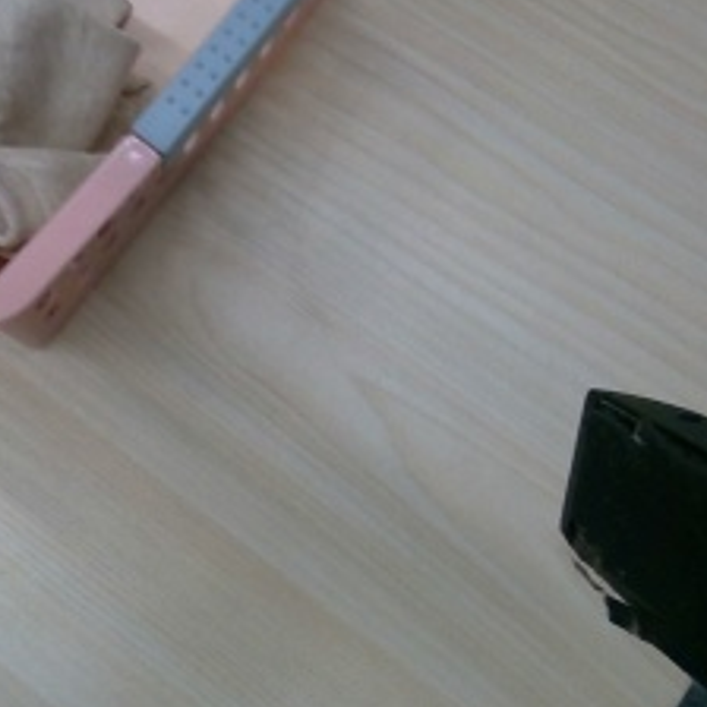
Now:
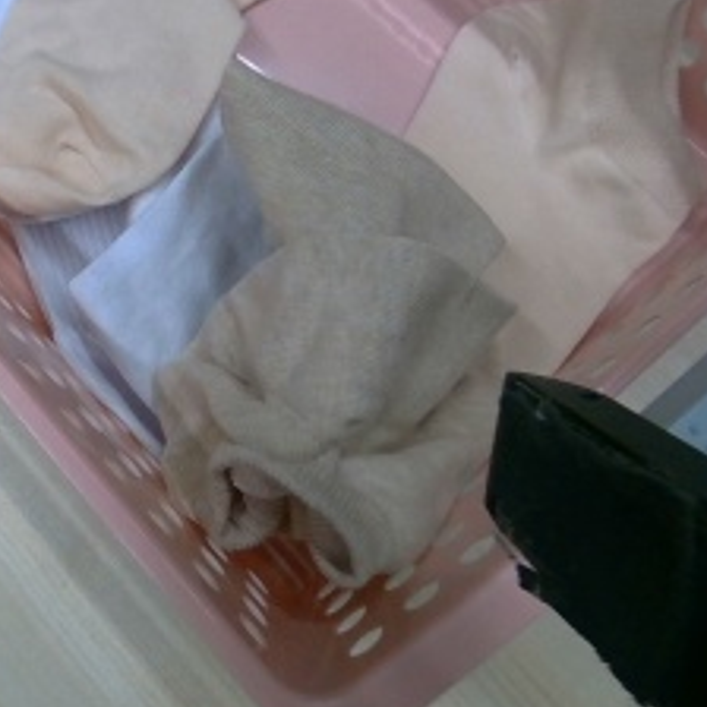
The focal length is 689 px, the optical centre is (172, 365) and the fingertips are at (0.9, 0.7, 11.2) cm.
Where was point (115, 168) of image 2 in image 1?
out of view
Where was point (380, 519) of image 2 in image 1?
[22, 181]
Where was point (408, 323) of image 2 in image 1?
[22, 36]
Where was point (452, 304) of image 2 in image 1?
[72, 34]
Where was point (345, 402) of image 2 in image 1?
out of view
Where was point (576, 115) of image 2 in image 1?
out of view
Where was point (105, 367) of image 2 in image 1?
out of view
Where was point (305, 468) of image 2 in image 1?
out of view
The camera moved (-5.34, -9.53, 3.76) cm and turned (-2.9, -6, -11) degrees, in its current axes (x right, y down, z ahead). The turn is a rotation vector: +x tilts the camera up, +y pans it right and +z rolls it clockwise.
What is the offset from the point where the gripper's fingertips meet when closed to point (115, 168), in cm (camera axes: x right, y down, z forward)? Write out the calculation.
Match in image 1: out of view, so can't triangulate
Depth ≈ 20.7 cm
Right of the camera = (x - centre x) × depth / focal length = (115 - 172) × 20.7 / 689 = -1.7 cm
Down from the camera = (y - centre y) × depth / focal length = (168 - 365) × 20.7 / 689 = -5.9 cm
Offset = (right, down, depth) - fingertips = (-1.7, -5.9, 20.7) - (0.9, 0.7, 11.2) = (-2.6, -6.6, 9.5) cm
Between the fingers? no
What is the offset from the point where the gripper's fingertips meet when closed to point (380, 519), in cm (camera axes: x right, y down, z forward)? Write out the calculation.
Match in image 1: (22, 181)
Lens distortion: small
Without the rotation = (22, 181) rotated by (2.9, 6, 11) degrees = (135, 128)
Shift in y = 128 - 519 = -391 px
Pixels from centre = 128 - 365 = -237 px
Depth = (focal length × move down - pixels from centre × move ahead) / shift = (689 × (-9.53) - (-237) × 3.76) / (-391) = (-6566.17 - (-891.12)) / (-391) = -5675.05 / (-391) = 14.5 cm
Right of the camera = (x - centre x) × depth / focal length = (380 - 172) × 14.5 / 689 = 4.4 cm
Down from the camera = (y - centre y) × depth / focal length = (519 - 365) × 14.5 / 689 = 3.2 cm
Offset = (right, down, depth) - fingertips = (4.4, 3.2, 14.5) - (0.9, 0.7, 11.2) = (3.5, 2.5, 3.3) cm
Between the fingers? no
